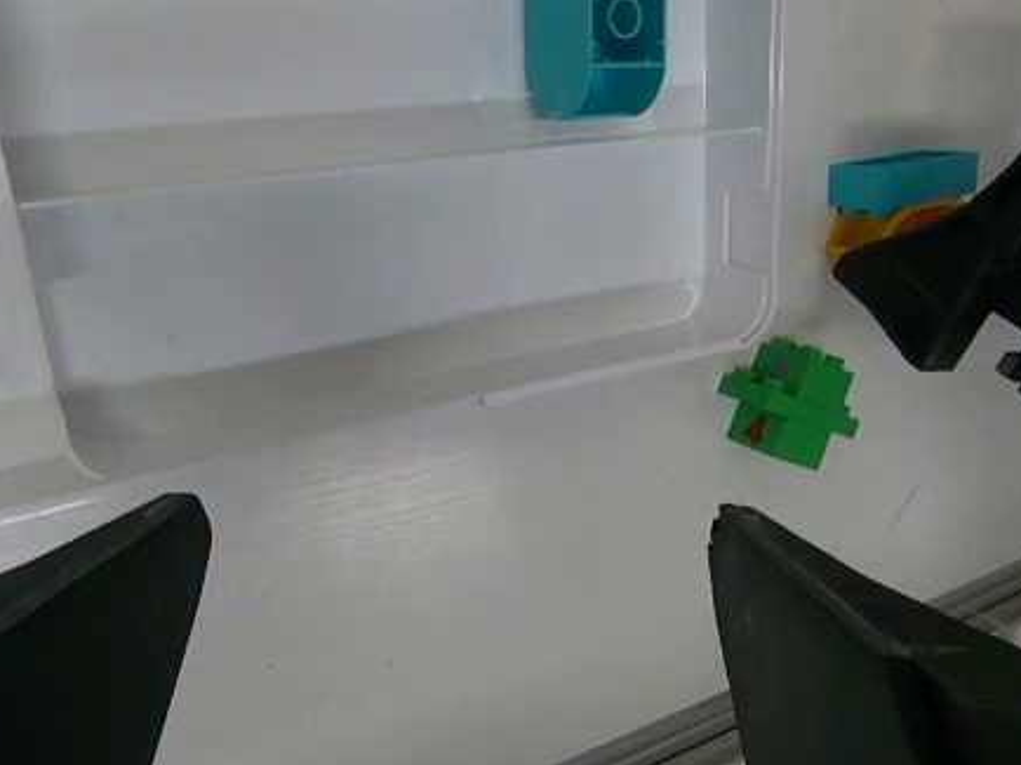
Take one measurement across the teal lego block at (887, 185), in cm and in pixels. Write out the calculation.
True span ≈ 7.0 cm
Endpoints: (830, 195), (976, 172)
Span in pixels = √((976 − 830)² + (195 − 172)²) = 148 px
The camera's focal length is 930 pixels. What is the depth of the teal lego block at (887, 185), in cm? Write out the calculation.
Depth = focal length × true span ÷ span in pixels = 930 × 7.0 ÷ 148 = 44.0 cm
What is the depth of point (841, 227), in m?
0.43
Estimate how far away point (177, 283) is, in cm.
29.4
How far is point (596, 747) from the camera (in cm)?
45.1
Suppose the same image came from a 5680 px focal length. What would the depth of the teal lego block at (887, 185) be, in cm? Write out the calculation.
Depth = focal length × true span ÷ span in pixels = 5680 × 7.0 ÷ 148 = 268.6 cm
